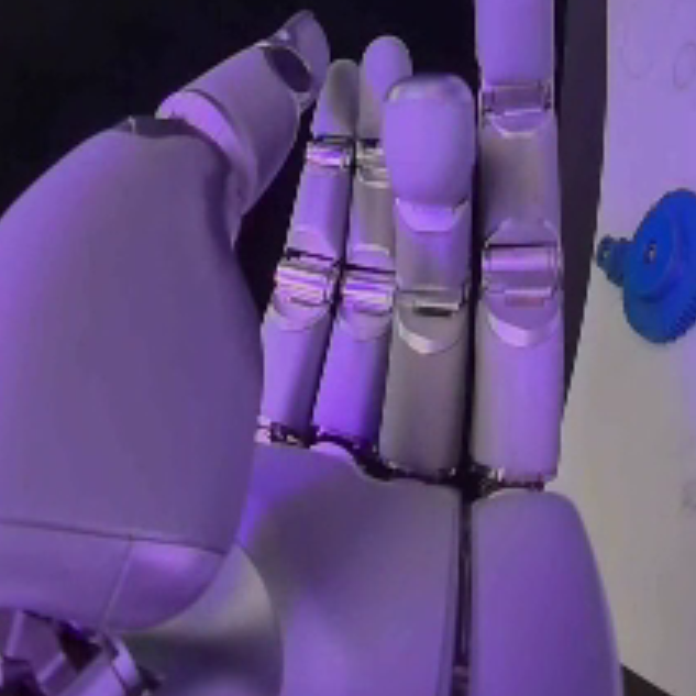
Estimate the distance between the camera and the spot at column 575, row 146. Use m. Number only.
0.336
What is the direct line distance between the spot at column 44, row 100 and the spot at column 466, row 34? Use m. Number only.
0.681
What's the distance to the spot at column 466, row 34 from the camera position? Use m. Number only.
0.611
